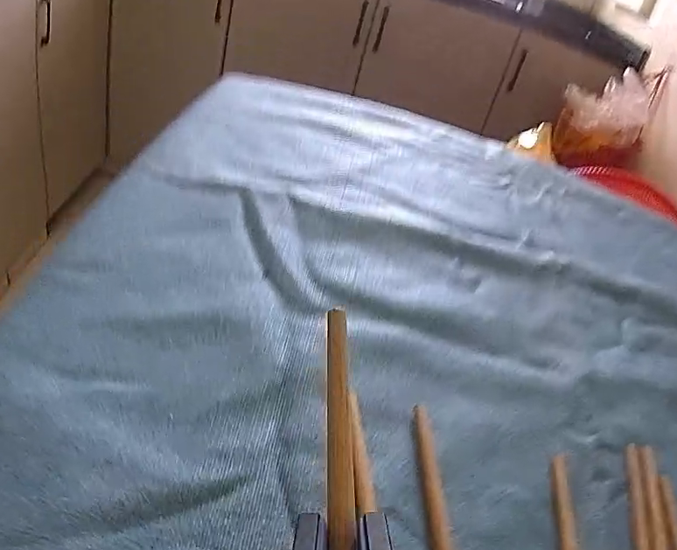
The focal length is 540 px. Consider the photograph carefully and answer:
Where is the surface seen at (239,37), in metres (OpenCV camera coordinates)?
(-0.263, -0.661, 1.355)

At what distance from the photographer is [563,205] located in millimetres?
465

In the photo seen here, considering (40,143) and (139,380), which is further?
(40,143)

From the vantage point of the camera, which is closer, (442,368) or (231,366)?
(231,366)

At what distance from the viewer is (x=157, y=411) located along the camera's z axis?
0.207 meters

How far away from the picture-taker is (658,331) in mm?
351

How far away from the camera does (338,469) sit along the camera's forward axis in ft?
0.412

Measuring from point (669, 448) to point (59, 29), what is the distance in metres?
1.401

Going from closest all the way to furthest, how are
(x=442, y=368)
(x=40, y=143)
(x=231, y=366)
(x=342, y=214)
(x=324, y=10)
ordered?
(x=231, y=366) → (x=442, y=368) → (x=342, y=214) → (x=40, y=143) → (x=324, y=10)

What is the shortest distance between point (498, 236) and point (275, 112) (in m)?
0.221

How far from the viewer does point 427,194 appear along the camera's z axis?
40.5 cm

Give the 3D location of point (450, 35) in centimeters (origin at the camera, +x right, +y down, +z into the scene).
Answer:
(28.3, -63.9, 129.1)

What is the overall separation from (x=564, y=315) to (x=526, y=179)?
194 millimetres

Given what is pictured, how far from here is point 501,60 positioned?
1310mm

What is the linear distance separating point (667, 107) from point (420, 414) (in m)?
1.214

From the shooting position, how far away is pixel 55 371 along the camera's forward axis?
20.8 centimetres

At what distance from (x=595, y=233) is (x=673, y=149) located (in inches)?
32.45

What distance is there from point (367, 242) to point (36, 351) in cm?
20.2

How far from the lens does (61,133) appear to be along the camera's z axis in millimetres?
1285

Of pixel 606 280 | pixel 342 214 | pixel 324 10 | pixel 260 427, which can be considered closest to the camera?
pixel 260 427

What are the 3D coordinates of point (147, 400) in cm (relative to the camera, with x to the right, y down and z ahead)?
(-8.0, 5.0, 20.9)

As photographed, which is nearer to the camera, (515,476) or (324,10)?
(515,476)

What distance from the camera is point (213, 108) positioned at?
1.463 feet
